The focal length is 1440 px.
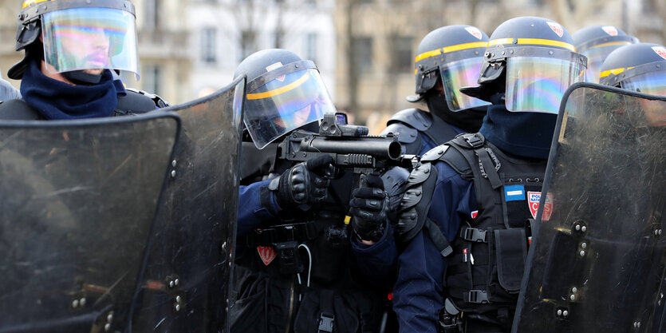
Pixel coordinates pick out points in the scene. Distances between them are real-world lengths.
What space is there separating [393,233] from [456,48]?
3.25 metres

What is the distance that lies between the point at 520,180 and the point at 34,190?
2583mm

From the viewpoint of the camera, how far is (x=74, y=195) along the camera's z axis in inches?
151

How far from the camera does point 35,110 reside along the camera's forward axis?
5613mm

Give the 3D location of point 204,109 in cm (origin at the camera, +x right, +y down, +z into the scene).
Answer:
(-40, -18, 450)

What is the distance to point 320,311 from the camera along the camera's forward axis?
6.45m

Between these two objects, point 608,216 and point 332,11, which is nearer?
point 608,216

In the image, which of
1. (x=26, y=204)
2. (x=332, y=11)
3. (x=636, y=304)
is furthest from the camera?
(x=332, y=11)

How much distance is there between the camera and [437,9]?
47.4 metres

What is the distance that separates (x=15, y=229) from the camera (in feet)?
12.2

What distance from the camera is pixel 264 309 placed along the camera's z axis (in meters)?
6.71

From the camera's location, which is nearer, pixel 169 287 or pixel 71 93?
pixel 169 287

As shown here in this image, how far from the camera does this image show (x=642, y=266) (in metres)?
5.31

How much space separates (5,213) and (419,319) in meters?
2.35

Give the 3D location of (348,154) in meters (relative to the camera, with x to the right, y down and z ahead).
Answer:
(0.06, -0.05, 5.80)

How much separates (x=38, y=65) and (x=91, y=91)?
364 millimetres

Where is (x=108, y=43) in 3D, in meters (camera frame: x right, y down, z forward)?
(-0.86, -0.47, 5.54)

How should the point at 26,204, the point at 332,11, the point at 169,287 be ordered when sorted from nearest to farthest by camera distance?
the point at 26,204 < the point at 169,287 < the point at 332,11

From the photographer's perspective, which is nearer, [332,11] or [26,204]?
[26,204]

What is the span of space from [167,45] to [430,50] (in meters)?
56.1

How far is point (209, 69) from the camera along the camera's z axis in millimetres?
66562

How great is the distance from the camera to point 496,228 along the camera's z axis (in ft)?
18.8

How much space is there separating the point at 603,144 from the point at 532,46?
3.46ft
